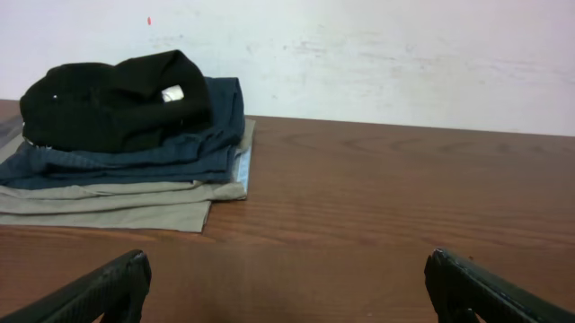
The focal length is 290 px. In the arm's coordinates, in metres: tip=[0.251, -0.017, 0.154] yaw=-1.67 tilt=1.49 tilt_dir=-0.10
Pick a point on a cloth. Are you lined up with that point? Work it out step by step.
Cloth: at (94, 109)
Spot straight below the gripper: below the picture
Error right in the picture ~ -0.239 m
Error up in the picture ~ 0.281 m
Picture right, in the arm's axes = (cos(yaw), sin(yaw)) = (cos(-1.67), sin(-1.67)) = (-0.099, -0.995)
Picture up, in the arm's axes = (-sin(yaw), cos(yaw)) = (0.995, -0.099)
Move = error right * picture right + error up * picture up = -0.239 * (-0.099, -0.995) + 0.281 * (0.995, -0.099) = (0.303, 0.210) m
Target = tip + move = (0.251, -0.017) + (0.303, 0.210) = (0.554, 0.193) m
Length of the move = sqrt(0.303**2 + 0.210**2) = 0.369 m
Lined up (within 0.02 m)? 0.369 >= 0.02, so no
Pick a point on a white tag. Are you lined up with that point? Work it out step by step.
White tag: at (172, 94)
Spot straight below the gripper: below the picture
Error right in the picture ~ -0.163 m
Error up in the picture ~ 0.344 m
Picture right, in the arm's axes = (cos(yaw), sin(yaw)) = (cos(-1.67), sin(-1.67)) = (-0.099, -0.995)
Picture up, in the arm's axes = (-sin(yaw), cos(yaw)) = (0.995, -0.099)
Move = error right * picture right + error up * picture up = -0.163 * (-0.099, -0.995) + 0.344 * (0.995, -0.099) = (0.358, 0.128) m
Target = tip + move = (0.251, -0.017) + (0.358, 0.128) = (0.609, 0.111) m
Length of the move = sqrt(0.358**2 + 0.128**2) = 0.380 m
Lined up (within 0.02 m)? 0.380 >= 0.02, so no
